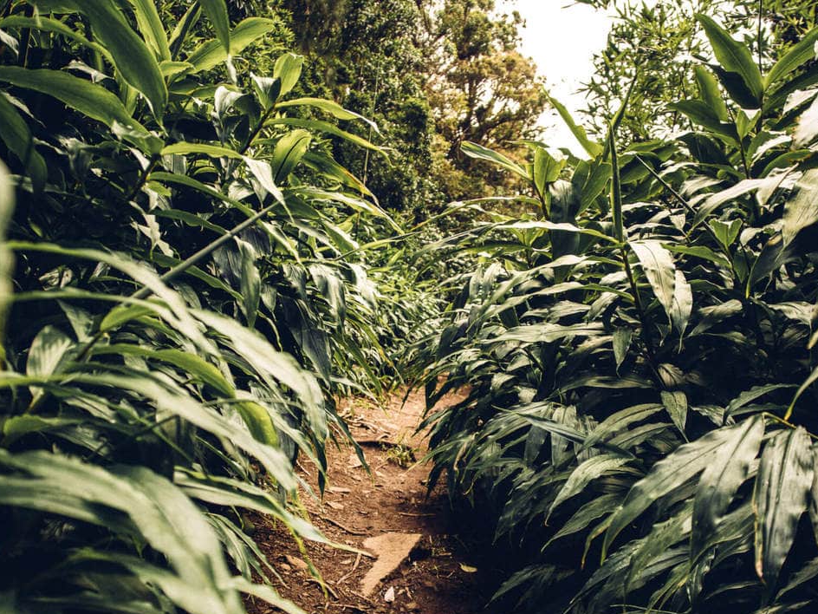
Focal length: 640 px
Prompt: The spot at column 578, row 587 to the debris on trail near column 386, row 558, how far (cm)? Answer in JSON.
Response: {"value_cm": 77.7}

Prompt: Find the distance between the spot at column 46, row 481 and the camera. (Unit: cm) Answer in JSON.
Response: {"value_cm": 72.3}

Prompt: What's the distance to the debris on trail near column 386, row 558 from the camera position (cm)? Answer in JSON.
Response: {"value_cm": 203.3}

